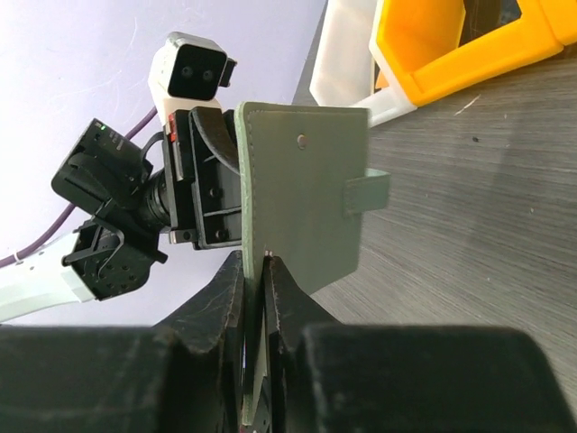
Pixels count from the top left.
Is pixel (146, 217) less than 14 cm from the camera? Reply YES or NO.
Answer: NO.
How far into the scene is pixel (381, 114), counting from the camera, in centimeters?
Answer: 38.0 cm.
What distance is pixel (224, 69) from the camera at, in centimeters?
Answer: 29.9 cm.
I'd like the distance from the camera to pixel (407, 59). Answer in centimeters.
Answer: 32.9 cm.
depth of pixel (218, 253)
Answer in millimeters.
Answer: 827 mm.
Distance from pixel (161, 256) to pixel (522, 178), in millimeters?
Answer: 299 mm.
